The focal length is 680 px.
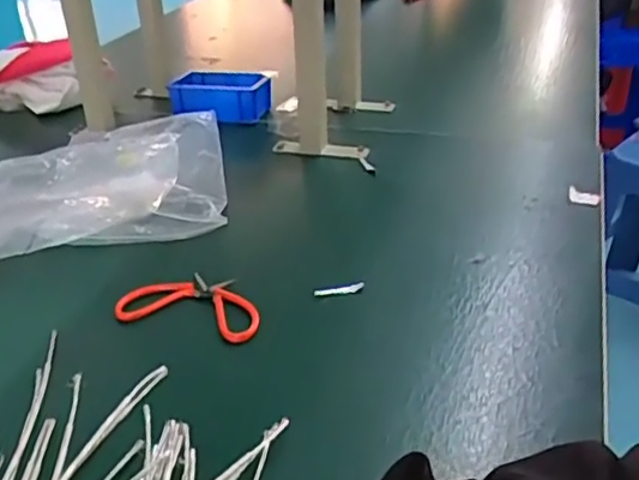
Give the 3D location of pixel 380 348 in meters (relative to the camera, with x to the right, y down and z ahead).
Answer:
(0.052, 0.092, 0.584)

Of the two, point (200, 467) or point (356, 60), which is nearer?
point (200, 467)

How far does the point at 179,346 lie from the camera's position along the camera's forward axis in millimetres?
576

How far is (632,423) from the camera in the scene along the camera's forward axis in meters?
1.553

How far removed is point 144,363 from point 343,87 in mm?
720

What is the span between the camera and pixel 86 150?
0.877 meters

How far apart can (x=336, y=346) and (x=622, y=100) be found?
1962 millimetres

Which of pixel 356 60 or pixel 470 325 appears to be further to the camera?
pixel 356 60

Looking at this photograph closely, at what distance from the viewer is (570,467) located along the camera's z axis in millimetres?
361

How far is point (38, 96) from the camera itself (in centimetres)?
108.7

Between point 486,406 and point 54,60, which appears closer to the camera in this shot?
point 486,406

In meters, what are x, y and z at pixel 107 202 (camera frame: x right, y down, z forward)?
(-0.232, -0.041, 0.736)

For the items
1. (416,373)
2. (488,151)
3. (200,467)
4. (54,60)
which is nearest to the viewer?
(200,467)

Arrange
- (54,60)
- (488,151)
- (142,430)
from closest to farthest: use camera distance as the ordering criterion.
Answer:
(142,430) < (488,151) < (54,60)

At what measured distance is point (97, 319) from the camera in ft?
2.031

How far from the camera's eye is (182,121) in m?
0.904

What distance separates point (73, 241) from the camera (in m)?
0.686

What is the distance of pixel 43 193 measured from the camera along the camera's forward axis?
2.601 ft

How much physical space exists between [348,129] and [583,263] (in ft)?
1.319

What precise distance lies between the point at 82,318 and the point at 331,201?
37.4 cm

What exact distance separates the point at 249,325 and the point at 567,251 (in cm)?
31.0

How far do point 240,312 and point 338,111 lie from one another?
482mm

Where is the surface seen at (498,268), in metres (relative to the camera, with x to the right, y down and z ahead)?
(0.166, 0.026, 0.646)
